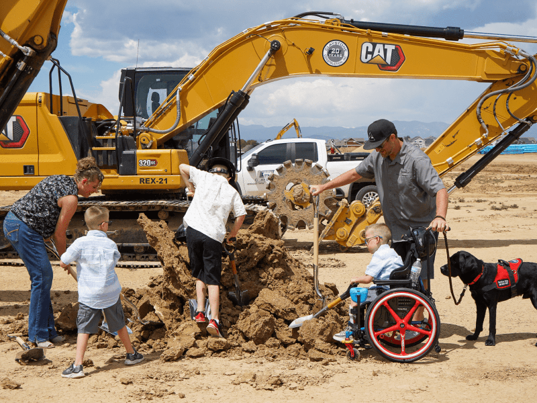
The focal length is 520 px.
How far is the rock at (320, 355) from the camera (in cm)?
450.0
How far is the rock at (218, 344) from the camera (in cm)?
466.0
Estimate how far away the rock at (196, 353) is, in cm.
458.2
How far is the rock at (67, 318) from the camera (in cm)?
523.8
